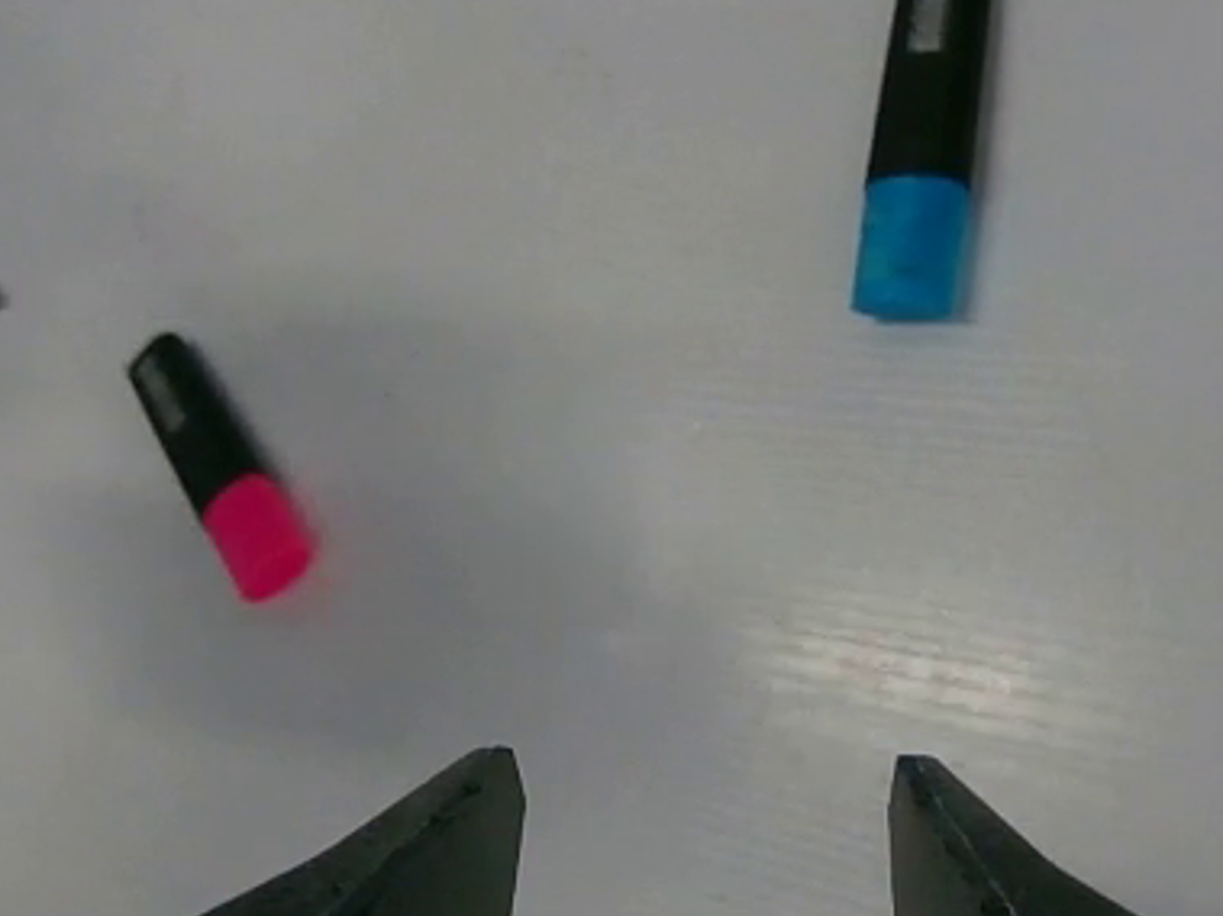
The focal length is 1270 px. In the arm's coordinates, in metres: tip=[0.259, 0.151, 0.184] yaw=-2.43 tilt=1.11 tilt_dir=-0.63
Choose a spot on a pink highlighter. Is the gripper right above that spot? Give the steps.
Pink highlighter: pixel (256, 530)
Going straight down, the gripper lands at: (1024, 819)
Offset right in the picture ~ -0.225 m
Offset up in the picture ~ 0.088 m
Picture right, in the arm's axes = (cos(yaw), sin(yaw)) = (cos(-2.43), sin(-2.43)) = (-0.757, -0.653)
Picture up, in the arm's axes = (-sin(yaw), cos(yaw)) = (0.653, -0.757)
Move = offset right * picture right + offset up * picture up = -0.225 * (-0.757, -0.653) + 0.088 * (0.653, -0.757) = (0.228, 0.080) m
Target = tip + move = (0.259, 0.151) + (0.228, 0.080) = (0.487, 0.231) m
Length of the move = sqrt(0.228**2 + 0.080**2) = 0.242 m
Lined up (within 0.02 m)? 0.242 >= 0.02, so no
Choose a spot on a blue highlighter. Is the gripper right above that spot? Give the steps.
Blue highlighter: pixel (930, 104)
Going straight down, the gripper lands at: (1024, 819)
Offset right in the picture ~ -0.011 m
Offset up in the picture ~ 0.177 m
Picture right, in the arm's axes = (cos(yaw), sin(yaw)) = (cos(-2.43), sin(-2.43)) = (-0.757, -0.653)
Picture up, in the arm's axes = (-sin(yaw), cos(yaw)) = (0.653, -0.757)
Move = offset right * picture right + offset up * picture up = -0.011 * (-0.757, -0.653) + 0.177 * (0.653, -0.757) = (0.124, -0.127) m
Target = tip + move = (0.259, 0.151) + (0.124, -0.127) = (0.383, 0.024) m
Length of the move = sqrt(0.124**2 + (-0.127)**2) = 0.177 m
Lined up (within 0.02 m)? 0.177 >= 0.02, so no
